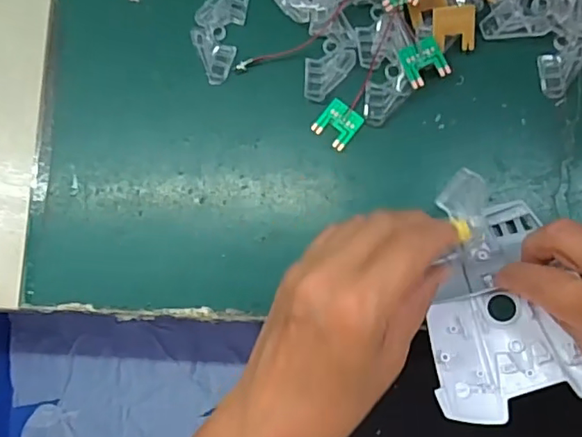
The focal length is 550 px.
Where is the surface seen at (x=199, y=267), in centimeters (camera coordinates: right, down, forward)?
(-5.7, 3.1, 35.0)

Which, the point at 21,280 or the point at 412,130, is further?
the point at 21,280

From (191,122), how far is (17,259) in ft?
0.483

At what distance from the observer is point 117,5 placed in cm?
38.2

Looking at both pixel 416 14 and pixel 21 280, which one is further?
pixel 21 280

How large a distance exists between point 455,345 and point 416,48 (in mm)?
175

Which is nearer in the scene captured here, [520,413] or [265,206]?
[265,206]

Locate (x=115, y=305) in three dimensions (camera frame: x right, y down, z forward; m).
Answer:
(-0.113, 0.056, 0.359)

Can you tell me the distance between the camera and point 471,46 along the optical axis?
1.077ft

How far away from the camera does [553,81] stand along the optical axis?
0.321 m

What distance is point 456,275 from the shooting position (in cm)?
31.3

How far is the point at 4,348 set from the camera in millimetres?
776

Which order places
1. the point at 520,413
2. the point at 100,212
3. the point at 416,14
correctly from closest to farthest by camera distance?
1. the point at 416,14
2. the point at 100,212
3. the point at 520,413

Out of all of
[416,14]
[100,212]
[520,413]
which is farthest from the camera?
[520,413]

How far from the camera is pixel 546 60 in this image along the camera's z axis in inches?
12.70

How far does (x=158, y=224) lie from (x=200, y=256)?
0.118ft

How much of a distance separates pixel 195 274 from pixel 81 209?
9.0cm

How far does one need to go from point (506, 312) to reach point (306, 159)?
0.151 m

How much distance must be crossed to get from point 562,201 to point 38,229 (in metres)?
0.334

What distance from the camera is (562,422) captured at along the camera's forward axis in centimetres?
49.7

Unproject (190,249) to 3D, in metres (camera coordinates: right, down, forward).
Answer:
(-0.064, 0.020, 0.353)

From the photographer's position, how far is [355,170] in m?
0.341

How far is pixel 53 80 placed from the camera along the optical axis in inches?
15.18
